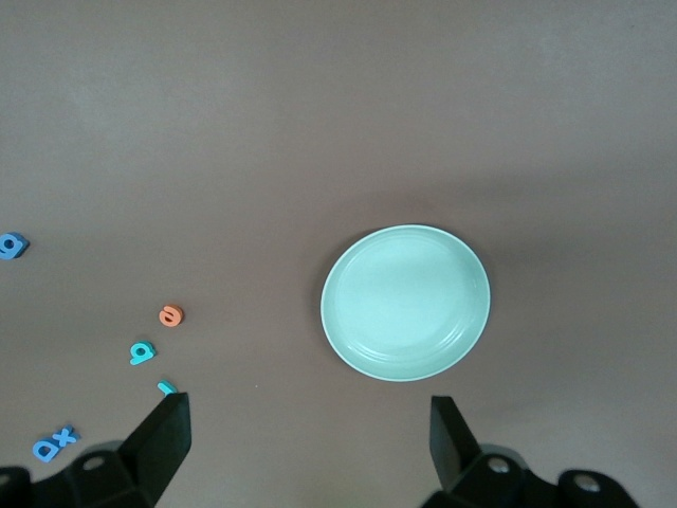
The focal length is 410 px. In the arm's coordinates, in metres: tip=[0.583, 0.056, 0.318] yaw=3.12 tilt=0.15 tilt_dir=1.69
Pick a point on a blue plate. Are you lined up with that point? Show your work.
Blue plate: at (405, 306)
Going straight down, the gripper lands at: (322, 233)
Offset right in the picture ≈ 0.099 m
Offset up in the picture ≈ -0.092 m
Picture right, in the arm's axes = (cos(yaw), sin(yaw)) = (cos(3.12), sin(3.12)) = (-1.000, 0.022)
Picture up, in the arm's axes = (-sin(yaw), cos(yaw)) = (-0.022, -1.000)
Move = offset right × picture right + offset up × picture up = 0.099 × (-1.000, 0.022) + (-0.092) × (-0.022, -1.000) = (-0.097, 0.094) m
Goal = tip + move = (0.583, 0.056) + (-0.097, 0.094) = (0.486, 0.150) m
Distance to move = √((-0.097)² + 0.094²) = 0.135 m
Lined up (within 0.02 m)? 0.135 ≥ 0.02, so no
